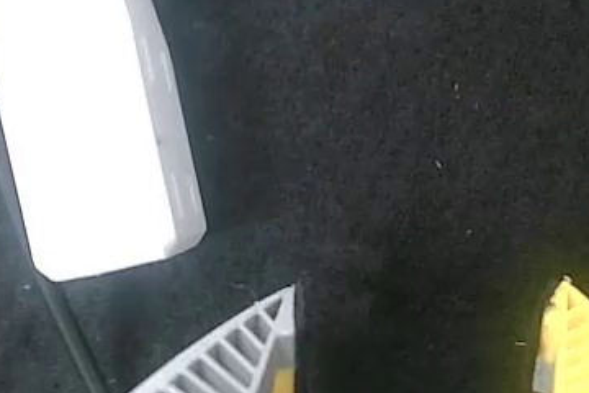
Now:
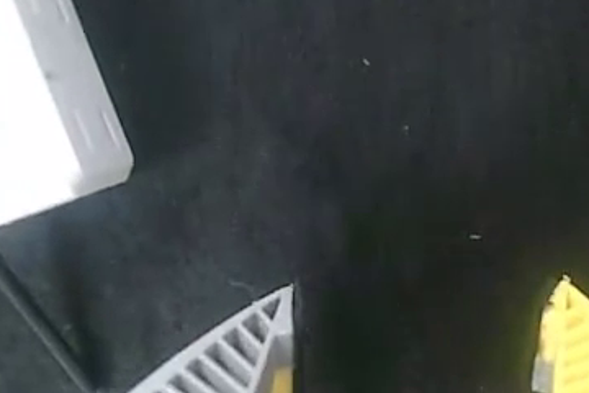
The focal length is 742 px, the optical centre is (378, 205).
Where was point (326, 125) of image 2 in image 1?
[393, 216]
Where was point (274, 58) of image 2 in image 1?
[353, 147]
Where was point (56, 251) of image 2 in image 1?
[114, 304]
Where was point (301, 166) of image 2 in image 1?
[364, 251]
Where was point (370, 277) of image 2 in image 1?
[416, 367]
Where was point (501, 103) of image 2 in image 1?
[560, 217]
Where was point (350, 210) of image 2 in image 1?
[406, 300]
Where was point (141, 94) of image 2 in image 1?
[222, 164]
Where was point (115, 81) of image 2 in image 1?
[200, 149]
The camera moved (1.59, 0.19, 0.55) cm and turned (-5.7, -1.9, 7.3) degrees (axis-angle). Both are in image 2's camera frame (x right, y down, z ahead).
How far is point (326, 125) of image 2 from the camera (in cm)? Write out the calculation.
Same point in image 1: (393, 216)
Lens distortion: small
Without the rotation = (393, 216) rotated by (5.7, 1.9, -7.3) degrees = (414, 139)
Shift in x = 414 − 326 = 88 px
Pixels from centre = 414 − 378 = 36 px
Depth = (focal length × move right − pixels from centre × move ahead) ÷ shift = (742 × 1.59 − 36 × 0.55) ÷ 88 = (1179.78 − 19.8) ÷ 88 = 1159.98 ÷ 88 = 13.2 cm
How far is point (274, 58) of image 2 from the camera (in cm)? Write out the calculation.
Same point in image 1: (353, 147)
Lens distortion: small
Without the rotation = (353, 147) rotated by (5.7, 1.9, -7.3) degrees = (365, 74)
Shift in x = 365 − 274 = 91 px
Pixels from centre = 365 − 378 = -13 px
Depth = (focal length × move right − pixels from centre × move ahead) ÷ shift = (742 × 1.59 − (-13) × 0.55) ÷ 91 = (1179.78 − (-7.15)) ÷ 91 = 1186.93 ÷ 91 = 13.0 cm
